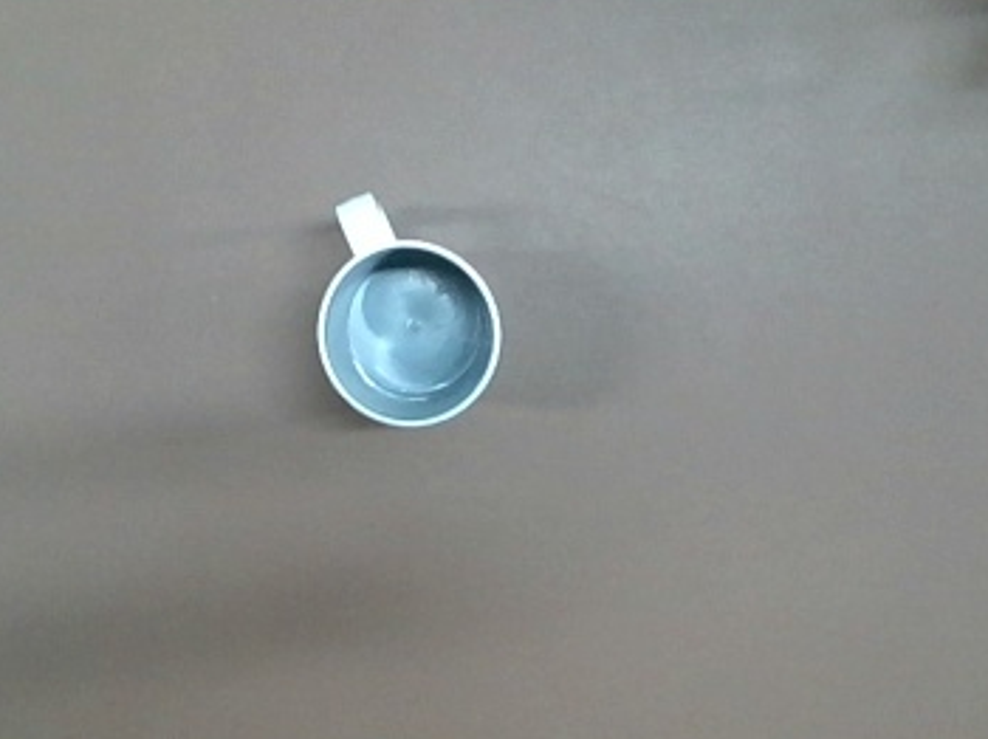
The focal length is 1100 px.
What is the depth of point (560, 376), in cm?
58.5
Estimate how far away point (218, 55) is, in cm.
55.2
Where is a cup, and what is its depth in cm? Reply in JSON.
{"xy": [410, 325], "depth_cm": 56.8}
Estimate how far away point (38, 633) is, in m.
0.602
